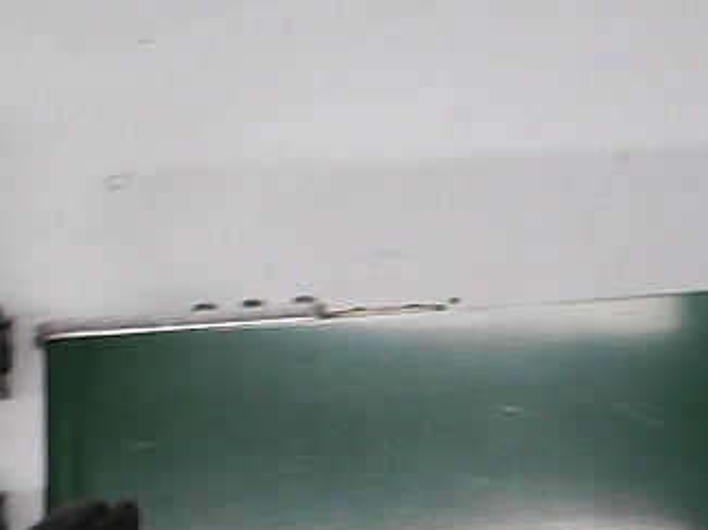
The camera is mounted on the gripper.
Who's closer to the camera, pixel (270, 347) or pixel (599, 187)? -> pixel (270, 347)
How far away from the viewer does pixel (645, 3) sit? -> about 39.9 cm
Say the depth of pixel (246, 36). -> about 40.6 cm
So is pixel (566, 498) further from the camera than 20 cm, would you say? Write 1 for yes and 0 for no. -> 1
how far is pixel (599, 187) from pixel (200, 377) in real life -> about 16.2 cm
